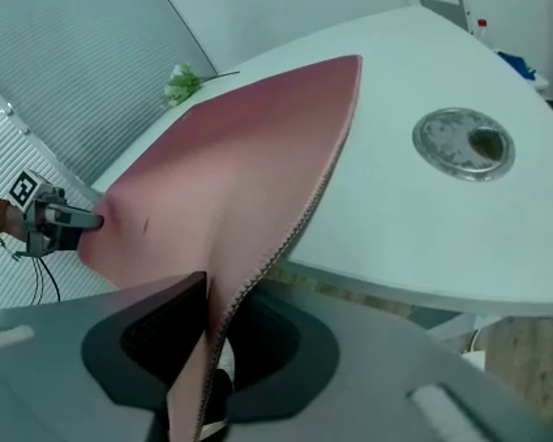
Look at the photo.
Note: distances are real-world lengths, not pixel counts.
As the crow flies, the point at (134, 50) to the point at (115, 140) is 470 millimeters.
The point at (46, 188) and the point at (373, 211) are 481 millimeters apart.
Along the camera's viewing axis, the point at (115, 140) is 602 millimeters out.
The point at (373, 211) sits 114 millimeters from the camera.
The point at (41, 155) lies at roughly 363 millimeters from the camera.
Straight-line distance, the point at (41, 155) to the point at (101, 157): 246 millimeters.
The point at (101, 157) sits 569 millimeters from the camera.
